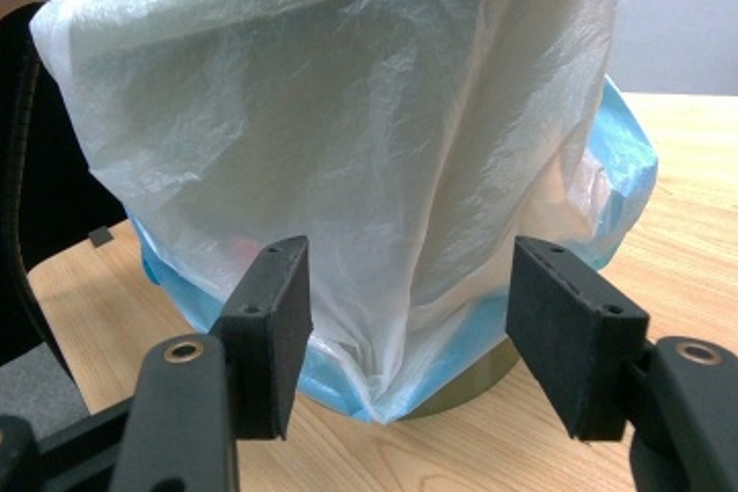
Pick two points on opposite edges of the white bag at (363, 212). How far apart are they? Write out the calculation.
True span ≈ 17.3 cm
Endpoints: (128, 212), (640, 212)
Apparent span = 640 − 128 = 512 px
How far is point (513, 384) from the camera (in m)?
0.224
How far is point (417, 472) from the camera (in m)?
0.197
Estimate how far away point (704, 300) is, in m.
0.243
